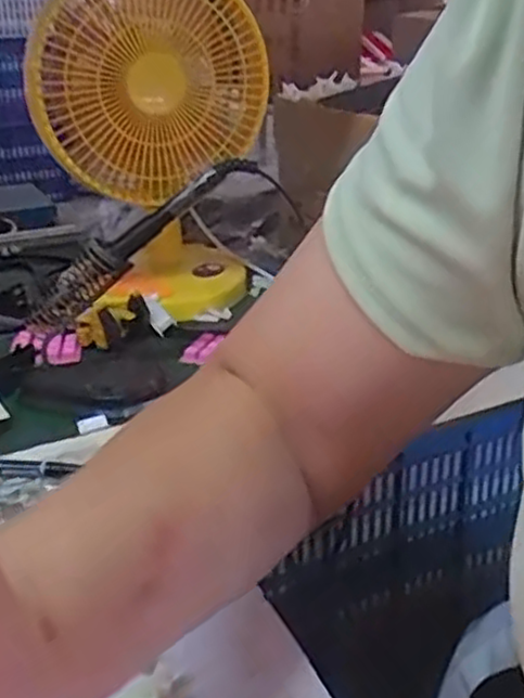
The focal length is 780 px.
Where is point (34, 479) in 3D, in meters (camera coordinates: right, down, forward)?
(-0.142, 0.081, 0.495)

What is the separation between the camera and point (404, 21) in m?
1.72

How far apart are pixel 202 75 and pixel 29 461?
384 mm

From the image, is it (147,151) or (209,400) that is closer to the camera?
(209,400)

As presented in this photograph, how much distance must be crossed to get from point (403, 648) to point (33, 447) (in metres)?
0.86

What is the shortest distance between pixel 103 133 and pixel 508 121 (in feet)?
1.67

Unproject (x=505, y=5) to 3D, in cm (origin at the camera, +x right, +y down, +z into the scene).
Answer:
(7.5, -10.6, 23.6)

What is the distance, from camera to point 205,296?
77.0cm

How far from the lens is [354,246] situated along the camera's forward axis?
291 mm

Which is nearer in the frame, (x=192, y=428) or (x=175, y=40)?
(x=192, y=428)

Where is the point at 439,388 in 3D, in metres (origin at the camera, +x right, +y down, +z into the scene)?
(0.073, 0.016, 0.324)

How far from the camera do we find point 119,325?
70.2 centimetres

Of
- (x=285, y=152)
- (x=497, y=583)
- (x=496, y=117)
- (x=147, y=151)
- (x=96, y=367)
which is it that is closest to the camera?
(x=496, y=117)

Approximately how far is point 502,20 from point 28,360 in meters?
0.49

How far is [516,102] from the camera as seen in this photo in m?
0.24

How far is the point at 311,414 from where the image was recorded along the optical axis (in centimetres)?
31.3

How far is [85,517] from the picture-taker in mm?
235

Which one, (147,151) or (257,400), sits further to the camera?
(147,151)

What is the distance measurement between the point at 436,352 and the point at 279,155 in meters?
0.67

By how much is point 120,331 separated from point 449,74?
49.8 cm

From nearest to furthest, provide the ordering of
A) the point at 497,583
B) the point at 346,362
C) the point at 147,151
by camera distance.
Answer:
the point at 346,362 → the point at 147,151 → the point at 497,583

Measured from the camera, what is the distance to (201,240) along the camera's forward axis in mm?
919

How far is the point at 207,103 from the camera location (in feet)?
2.36
